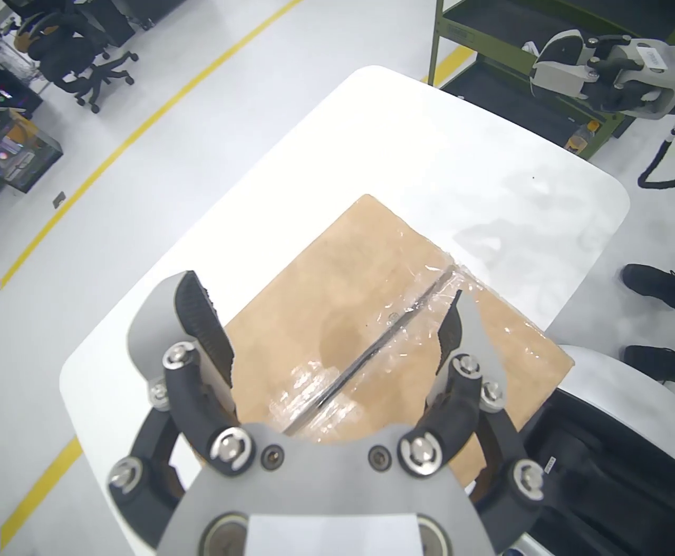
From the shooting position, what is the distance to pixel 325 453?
58 millimetres

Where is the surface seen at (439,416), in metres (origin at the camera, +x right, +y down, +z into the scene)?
(0.031, 0.039, 0.070)

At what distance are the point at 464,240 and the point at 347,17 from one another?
217.5 centimetres

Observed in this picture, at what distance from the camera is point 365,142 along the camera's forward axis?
498 millimetres

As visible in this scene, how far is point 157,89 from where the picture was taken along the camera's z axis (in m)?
1.859

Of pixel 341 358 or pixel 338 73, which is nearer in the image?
pixel 341 358

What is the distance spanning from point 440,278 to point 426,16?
217.5cm

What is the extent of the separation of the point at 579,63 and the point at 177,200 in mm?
1672

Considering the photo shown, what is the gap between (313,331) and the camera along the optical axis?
24.8 cm

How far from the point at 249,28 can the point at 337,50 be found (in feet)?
3.022

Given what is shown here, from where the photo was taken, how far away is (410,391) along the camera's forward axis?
21.0cm

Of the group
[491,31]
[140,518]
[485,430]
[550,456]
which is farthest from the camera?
[491,31]

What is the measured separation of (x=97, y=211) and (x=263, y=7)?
6.929 ft

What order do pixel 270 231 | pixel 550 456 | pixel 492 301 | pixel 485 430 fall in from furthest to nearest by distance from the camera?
1. pixel 550 456
2. pixel 270 231
3. pixel 492 301
4. pixel 485 430

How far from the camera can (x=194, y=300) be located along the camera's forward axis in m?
0.103

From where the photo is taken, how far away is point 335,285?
252 mm

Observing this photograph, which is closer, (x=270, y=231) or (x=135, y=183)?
(x=270, y=231)

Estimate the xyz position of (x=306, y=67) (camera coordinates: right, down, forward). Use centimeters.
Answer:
(-14.5, -136.5, 155.9)

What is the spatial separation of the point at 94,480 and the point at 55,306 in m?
1.010

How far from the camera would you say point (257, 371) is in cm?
25.1

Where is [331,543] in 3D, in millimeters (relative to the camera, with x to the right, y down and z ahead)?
(1, 50, 44)

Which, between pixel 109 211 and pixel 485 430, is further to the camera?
pixel 109 211

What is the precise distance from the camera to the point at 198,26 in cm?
208.2
